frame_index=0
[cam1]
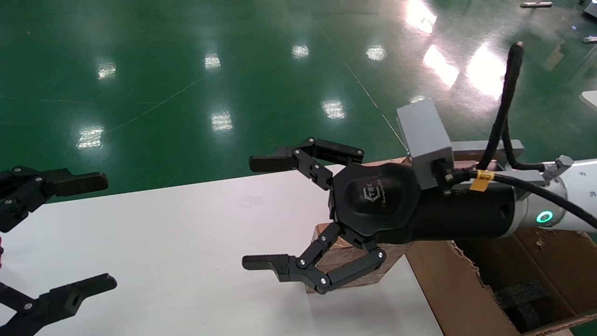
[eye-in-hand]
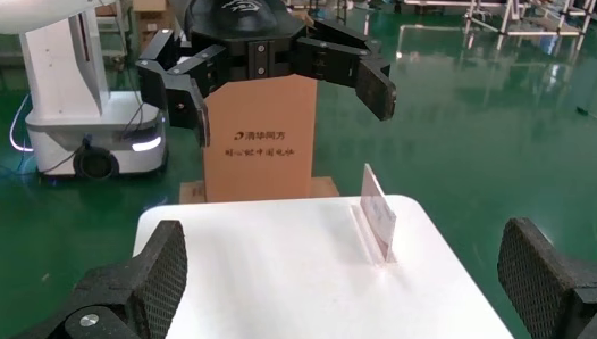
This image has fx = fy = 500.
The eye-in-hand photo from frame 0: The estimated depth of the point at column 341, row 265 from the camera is 811mm.
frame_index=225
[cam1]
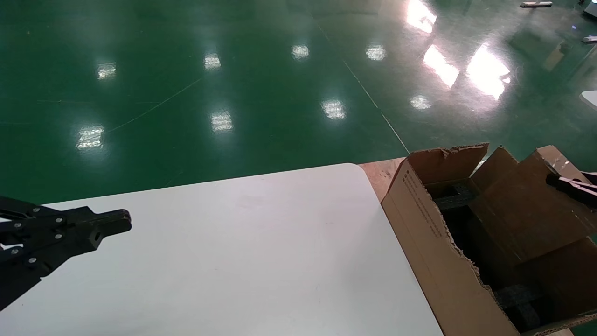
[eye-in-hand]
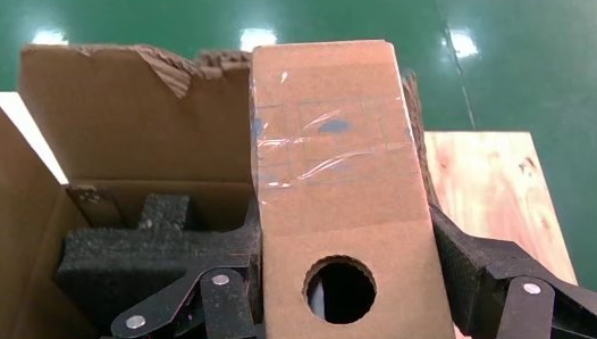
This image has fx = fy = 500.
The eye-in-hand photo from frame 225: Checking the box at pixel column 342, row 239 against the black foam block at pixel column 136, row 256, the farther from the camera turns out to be the black foam block.
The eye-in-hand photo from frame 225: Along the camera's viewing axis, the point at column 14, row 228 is 388mm out.
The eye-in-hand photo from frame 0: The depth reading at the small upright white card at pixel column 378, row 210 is 865mm.
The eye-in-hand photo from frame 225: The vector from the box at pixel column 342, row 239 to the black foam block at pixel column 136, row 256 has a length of 339mm.
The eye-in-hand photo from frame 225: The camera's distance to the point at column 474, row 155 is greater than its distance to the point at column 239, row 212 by 809mm.
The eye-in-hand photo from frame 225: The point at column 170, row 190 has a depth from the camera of 482mm.
